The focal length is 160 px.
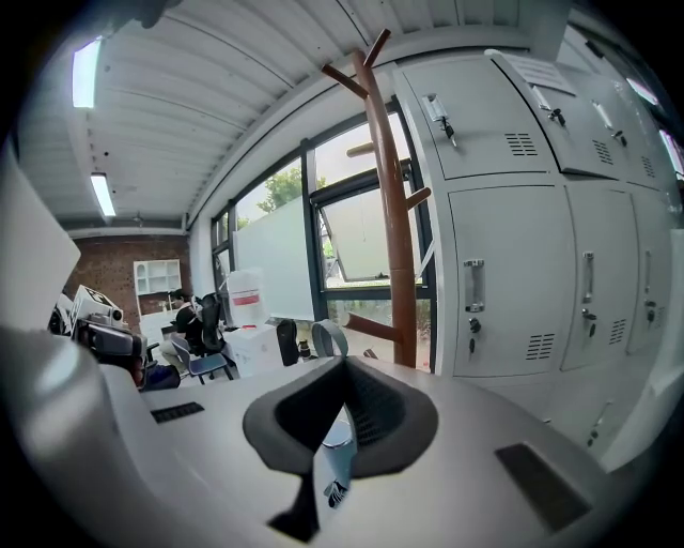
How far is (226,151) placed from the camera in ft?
5.172

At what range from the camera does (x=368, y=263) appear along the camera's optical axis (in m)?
1.361

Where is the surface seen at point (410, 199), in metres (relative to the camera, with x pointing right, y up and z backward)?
(0.101, 0.116, -0.224)

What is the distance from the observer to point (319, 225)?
1.462 metres

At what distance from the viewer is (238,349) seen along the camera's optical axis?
1124 mm

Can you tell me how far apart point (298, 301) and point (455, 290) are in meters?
1.529

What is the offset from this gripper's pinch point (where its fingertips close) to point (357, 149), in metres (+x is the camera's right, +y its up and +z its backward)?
(0.031, 0.291, -0.153)

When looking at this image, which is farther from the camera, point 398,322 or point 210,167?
point 210,167

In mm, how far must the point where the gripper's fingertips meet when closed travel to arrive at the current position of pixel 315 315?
1447

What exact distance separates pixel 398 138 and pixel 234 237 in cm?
258.8

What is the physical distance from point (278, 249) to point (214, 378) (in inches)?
81.95

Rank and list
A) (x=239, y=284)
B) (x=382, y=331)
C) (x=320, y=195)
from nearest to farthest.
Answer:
(x=382, y=331), (x=239, y=284), (x=320, y=195)

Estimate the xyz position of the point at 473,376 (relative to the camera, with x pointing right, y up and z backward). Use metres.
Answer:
(0.314, -0.244, -0.293)

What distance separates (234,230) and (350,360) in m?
2.998

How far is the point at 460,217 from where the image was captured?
292 millimetres

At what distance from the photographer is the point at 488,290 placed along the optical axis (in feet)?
0.903

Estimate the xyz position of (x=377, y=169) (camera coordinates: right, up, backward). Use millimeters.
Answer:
(48, 153, -207)

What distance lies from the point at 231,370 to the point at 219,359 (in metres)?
0.669

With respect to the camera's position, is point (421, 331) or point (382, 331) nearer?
point (382, 331)

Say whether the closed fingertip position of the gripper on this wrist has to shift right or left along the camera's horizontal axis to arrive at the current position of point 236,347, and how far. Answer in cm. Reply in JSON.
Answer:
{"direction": "left", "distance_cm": 88.9}

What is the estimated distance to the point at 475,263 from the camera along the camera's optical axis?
0.286m

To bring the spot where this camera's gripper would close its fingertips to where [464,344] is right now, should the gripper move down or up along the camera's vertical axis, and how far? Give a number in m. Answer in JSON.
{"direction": "down", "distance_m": 0.102}

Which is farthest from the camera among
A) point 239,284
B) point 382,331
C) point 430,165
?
point 239,284

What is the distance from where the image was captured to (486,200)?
260mm

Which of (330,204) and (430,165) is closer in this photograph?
(430,165)

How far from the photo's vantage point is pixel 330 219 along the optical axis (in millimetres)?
1469

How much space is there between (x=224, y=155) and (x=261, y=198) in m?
0.842
